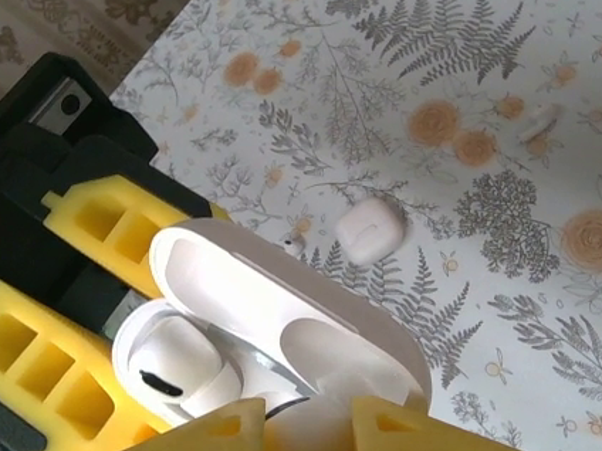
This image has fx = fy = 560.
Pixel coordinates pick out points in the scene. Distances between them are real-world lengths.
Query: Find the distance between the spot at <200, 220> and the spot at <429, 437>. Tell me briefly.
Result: Best guess: 5.6 centimetres.
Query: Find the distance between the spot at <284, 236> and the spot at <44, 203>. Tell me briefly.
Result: Best guess: 32.9 centimetres.
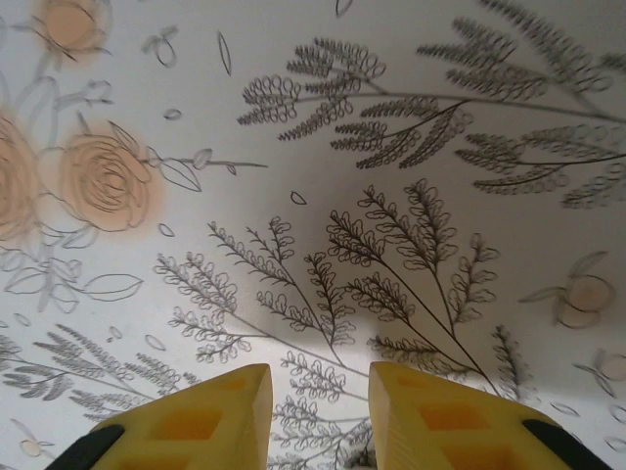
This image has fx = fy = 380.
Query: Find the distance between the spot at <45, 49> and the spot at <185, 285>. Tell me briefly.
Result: Best guess: 6.8 centimetres.
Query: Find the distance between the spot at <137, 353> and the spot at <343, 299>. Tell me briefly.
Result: Best guess: 6.9 centimetres.
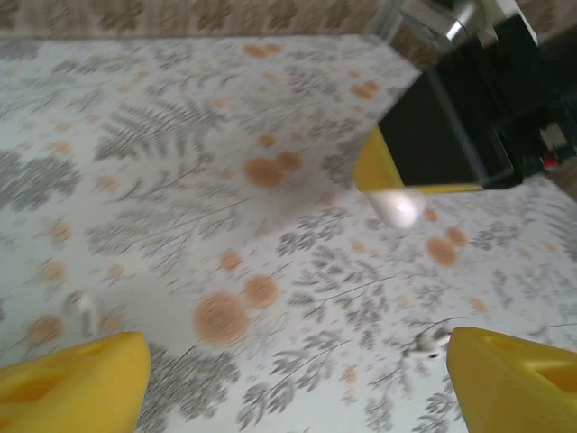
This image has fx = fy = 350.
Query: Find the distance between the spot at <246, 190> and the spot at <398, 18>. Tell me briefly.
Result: Best guess: 63.9 centimetres.
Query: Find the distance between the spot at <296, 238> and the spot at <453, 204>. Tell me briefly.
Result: Best guess: 24.5 centimetres.
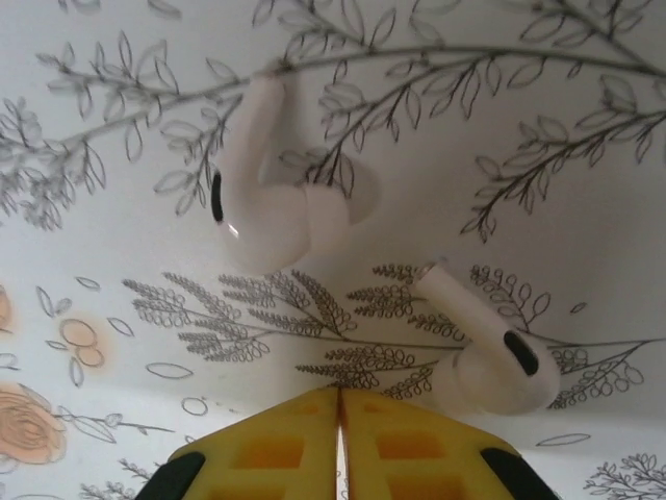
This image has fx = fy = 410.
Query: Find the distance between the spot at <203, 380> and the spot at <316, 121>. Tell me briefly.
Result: Best guess: 6.5 centimetres.
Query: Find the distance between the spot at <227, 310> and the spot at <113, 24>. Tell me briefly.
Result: Best guess: 5.7 centimetres.
